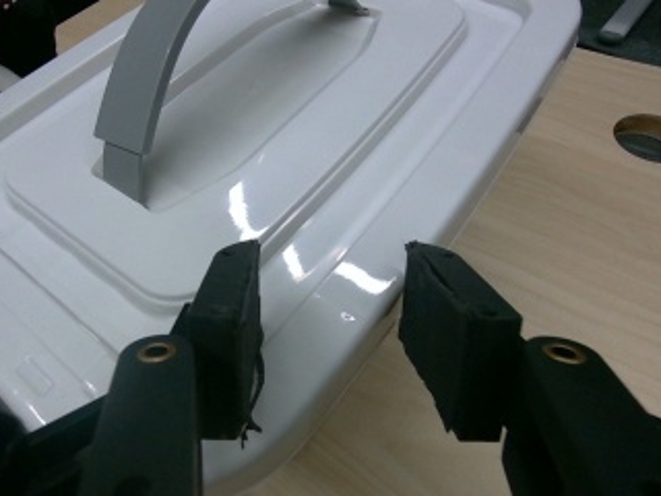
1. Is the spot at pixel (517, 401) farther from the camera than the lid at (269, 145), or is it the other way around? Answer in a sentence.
Of the two, the spot at pixel (517, 401) and the lid at (269, 145), the farther is the lid at (269, 145).
